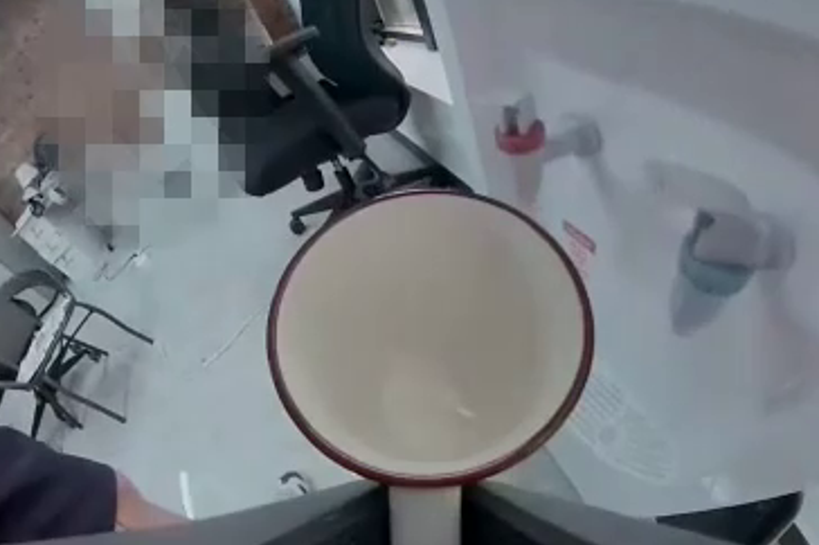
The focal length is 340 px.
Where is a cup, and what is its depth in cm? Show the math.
Position in the image: (428, 334)
Opposite edges: (323, 451), (581, 286)
Apparent size = √((581 - 323)² + (451 - 286)²) = 306 px
Real size ≈ 8.6 cm
Depth = focal length · real size / apparent size = 340 · 8.6 / 306 = 9.6 cm
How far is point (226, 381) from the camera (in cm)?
108.6
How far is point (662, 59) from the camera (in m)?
0.088
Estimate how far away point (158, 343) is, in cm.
130.9
